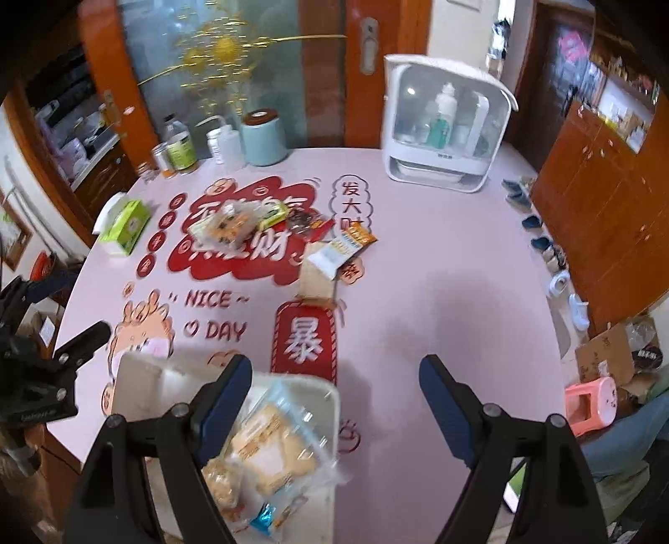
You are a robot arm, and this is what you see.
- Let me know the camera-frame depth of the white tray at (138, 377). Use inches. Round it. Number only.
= 11
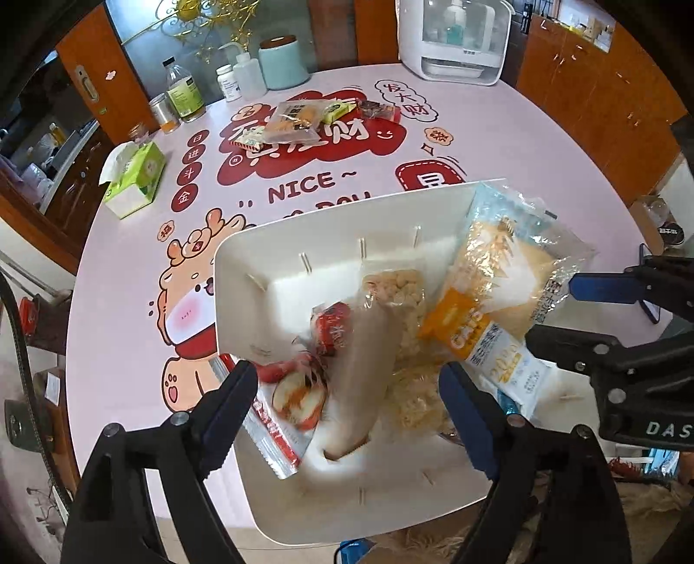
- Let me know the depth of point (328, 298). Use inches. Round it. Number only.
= 11
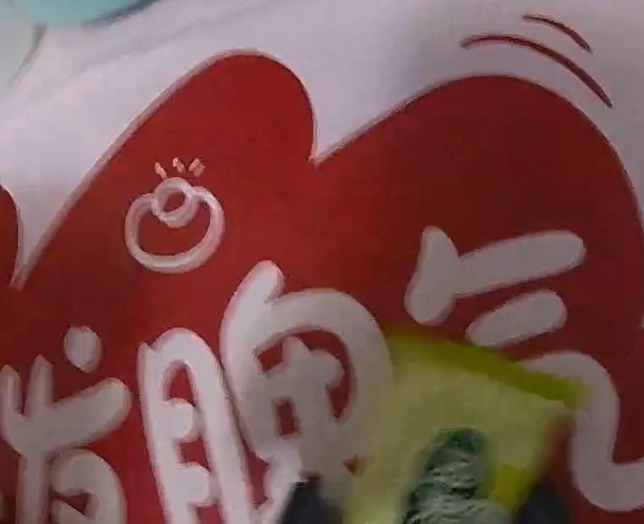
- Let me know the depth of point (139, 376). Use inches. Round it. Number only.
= 6
